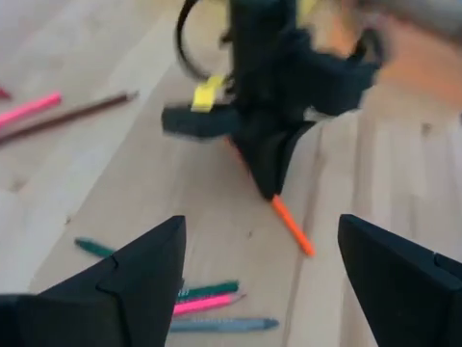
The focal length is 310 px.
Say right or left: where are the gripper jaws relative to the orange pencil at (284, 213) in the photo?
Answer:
left
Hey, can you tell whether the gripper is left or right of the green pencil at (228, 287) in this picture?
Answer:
right
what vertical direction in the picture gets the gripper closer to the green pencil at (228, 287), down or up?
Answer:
down
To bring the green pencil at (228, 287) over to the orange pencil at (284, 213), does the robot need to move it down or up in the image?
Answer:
up
